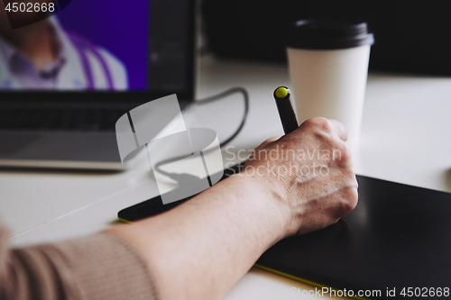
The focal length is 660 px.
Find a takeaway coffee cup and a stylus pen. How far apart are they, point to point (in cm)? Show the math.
Takeaway coffee cup: at (329, 70), depth ~ 69.2 cm
Stylus pen: at (285, 109), depth ~ 57.4 cm
Difference in the image plane ~ 7.4 cm
Depth difference = 69.2 - 57.4 = 11.8 cm
Total distance = sqrt(difference in the image plane**2 + depth difference**2) = sqrt(7.4**2 + 11.8**2) = 13.9 cm
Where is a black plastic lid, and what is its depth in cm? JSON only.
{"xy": [328, 34], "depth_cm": 68.1}
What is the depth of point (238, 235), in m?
0.487
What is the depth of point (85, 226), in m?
0.576
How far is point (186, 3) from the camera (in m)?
0.838
